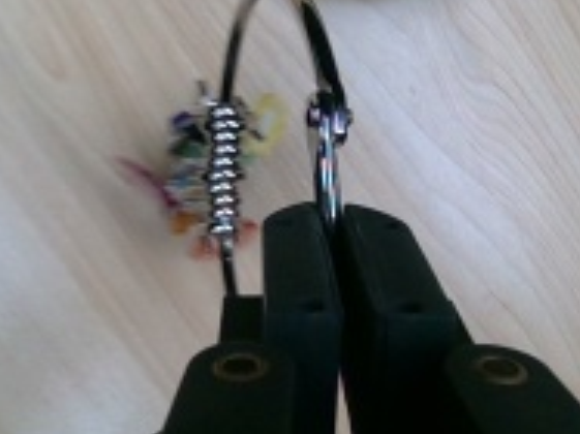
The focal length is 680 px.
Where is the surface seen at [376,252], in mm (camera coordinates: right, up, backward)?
(12, -5, -94)

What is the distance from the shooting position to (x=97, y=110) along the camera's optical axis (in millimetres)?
274

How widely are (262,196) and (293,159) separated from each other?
2.1 cm

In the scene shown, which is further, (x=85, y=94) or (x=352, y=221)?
(x=85, y=94)

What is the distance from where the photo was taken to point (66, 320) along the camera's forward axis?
0.283 m

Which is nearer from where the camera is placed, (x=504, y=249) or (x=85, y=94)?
(x=85, y=94)

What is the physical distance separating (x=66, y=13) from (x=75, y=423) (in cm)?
17.2

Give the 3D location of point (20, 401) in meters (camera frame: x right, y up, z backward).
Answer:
(-0.116, -0.079, -0.283)

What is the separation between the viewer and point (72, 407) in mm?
289

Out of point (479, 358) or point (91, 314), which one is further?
point (91, 314)

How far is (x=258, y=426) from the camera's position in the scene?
6.3 centimetres

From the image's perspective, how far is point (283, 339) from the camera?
0.079 m

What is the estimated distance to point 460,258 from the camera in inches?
12.58

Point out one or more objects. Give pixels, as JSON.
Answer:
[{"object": "metal key ring", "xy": [277, 54]}]

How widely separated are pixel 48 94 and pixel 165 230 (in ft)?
0.238

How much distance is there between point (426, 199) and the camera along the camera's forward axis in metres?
0.312

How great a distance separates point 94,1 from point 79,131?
52 mm

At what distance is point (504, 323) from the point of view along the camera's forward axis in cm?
33.0
